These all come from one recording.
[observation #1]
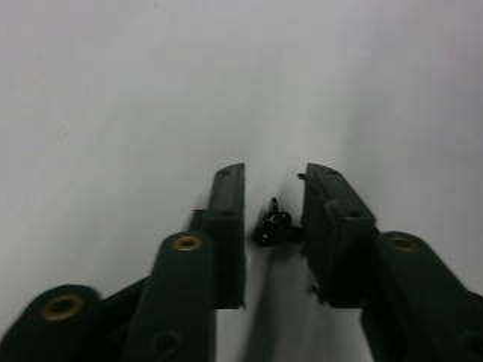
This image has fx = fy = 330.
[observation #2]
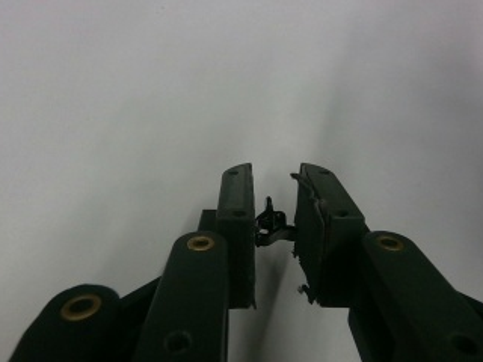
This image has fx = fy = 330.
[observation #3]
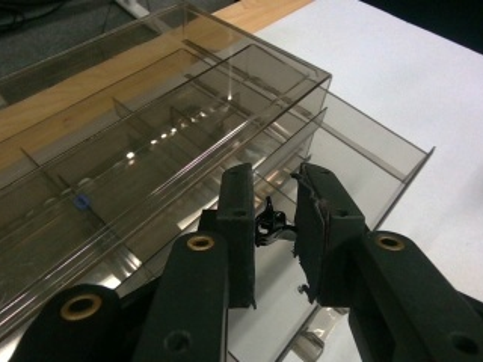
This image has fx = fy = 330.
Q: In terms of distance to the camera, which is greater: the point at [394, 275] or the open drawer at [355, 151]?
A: the open drawer at [355, 151]
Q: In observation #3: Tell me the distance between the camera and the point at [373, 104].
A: 13.8 in
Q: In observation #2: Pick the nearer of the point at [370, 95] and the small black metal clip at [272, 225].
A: the small black metal clip at [272, 225]
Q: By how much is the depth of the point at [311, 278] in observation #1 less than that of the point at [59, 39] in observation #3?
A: 50.9 in
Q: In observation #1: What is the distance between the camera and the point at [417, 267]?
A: 2.4 in
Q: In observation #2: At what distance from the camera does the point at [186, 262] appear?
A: 2.6 in
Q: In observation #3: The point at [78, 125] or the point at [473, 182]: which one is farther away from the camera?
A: the point at [473, 182]
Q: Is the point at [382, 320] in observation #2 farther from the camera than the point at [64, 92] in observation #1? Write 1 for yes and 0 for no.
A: 0
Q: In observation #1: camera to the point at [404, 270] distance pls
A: 2.4 in
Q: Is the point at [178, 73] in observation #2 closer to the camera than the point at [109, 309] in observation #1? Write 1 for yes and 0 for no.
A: 0
